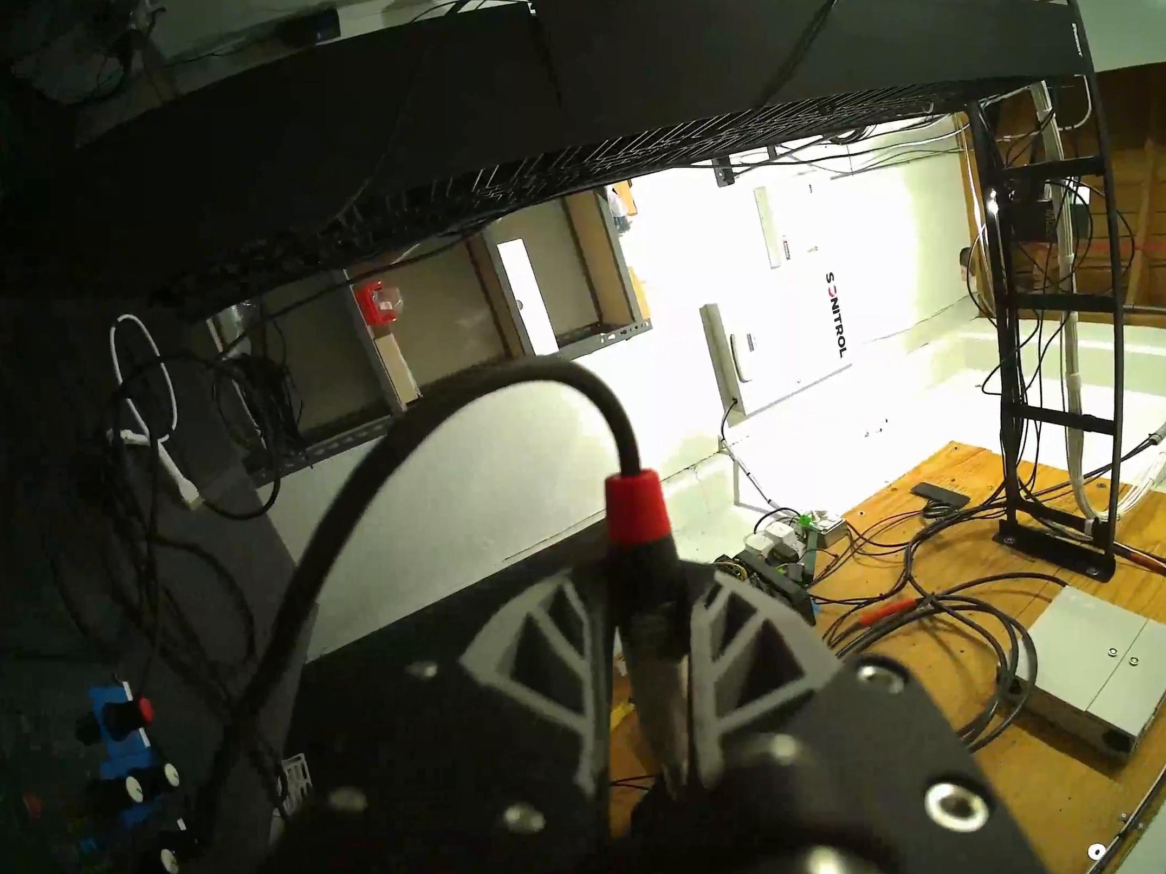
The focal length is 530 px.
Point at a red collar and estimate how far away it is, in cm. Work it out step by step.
Pixel: (635, 512)
Opposite edges: (627, 475), (642, 543)
Apparent size = sqrt((642 - 627)**2 + (543 - 475)**2) = 70 px
Actual size ~ 1.5 cm
Depth = focal length * actual size / apparent size = 530 * 1.5 / 70 = 11.4 cm
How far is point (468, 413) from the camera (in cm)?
170.8
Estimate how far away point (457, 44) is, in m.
0.403
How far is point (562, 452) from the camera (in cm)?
187.9
